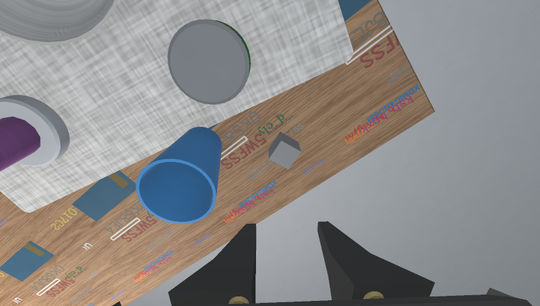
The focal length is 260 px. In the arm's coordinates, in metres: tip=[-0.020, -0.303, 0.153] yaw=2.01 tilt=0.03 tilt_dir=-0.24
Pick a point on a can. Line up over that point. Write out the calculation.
Can: pixel (209, 61)
Going straight down, the gripper lands at: (273, 99)
Error right in the picture: about -0.067 m
Error up in the picture: about 0.049 m
Picture right, in the arm's axes = (cos(yaw), sin(yaw)) = (cos(2.01), sin(2.01)) = (-0.425, 0.905)
Picture up, in the arm's axes = (-sin(yaw), cos(yaw)) = (-0.905, -0.425)
Move = error right * picture right + error up * picture up = -0.067 * (-0.425, 0.905) + 0.049 * (-0.905, -0.425) = (-0.016, -0.081) m
Target = tip + move = (-0.020, -0.303) + (-0.016, -0.081) = (-0.036, -0.384) m
Distance to move = sqrt((-0.016)^2 + (-0.081)^2) = 0.083 m
Lined up before the move (within 0.02 m)? 0.083 >= 0.02, so no
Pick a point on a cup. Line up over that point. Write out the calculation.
Cup: pixel (181, 182)
Going straight down, the gripper lands at: (273, 99)
Error right in the picture: about -0.112 m
Error up in the picture: about -0.084 m
Picture right, in the arm's axes = (cos(yaw), sin(yaw)) = (cos(2.01), sin(2.01)) = (-0.425, 0.905)
Picture up, in the arm's axes = (-sin(yaw), cos(yaw)) = (-0.905, -0.425)
Move = error right * picture right + error up * picture up = -0.112 * (-0.425, 0.905) + (-0.084) * (-0.905, -0.425) = (0.124, -0.066) m
Target = tip + move = (-0.020, -0.303) + (0.124, -0.066) = (0.104, -0.369) m
Distance to move = sqrt(0.124^2 + (-0.066)^2) = 0.140 m
Lined up before the move (within 0.02 m)? 0.140 >= 0.02, so no
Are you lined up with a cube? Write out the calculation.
Cube: pixel (284, 150)
Going straight down, the gripper lands at: (273, 99)
Error right in the picture: about 0.013 m
Error up in the picture: about -0.057 m
Picture right, in the arm's axes = (cos(yaw), sin(yaw)) = (cos(2.01), sin(2.01)) = (-0.425, 0.905)
Picture up, in the arm's axes = (-sin(yaw), cos(yaw)) = (-0.905, -0.425)
Move = error right * picture right + error up * picture up = 0.013 * (-0.425, 0.905) + (-0.057) * (-0.905, -0.425) = (0.046, 0.036) m
Target = tip + move = (-0.020, -0.303) + (0.046, 0.036) = (0.026, -0.267) m
Distance to move = sqrt(0.046^2 + 0.036^2) = 0.058 m
Lined up (within 0.02 m)? 0.058 >= 0.02, so no
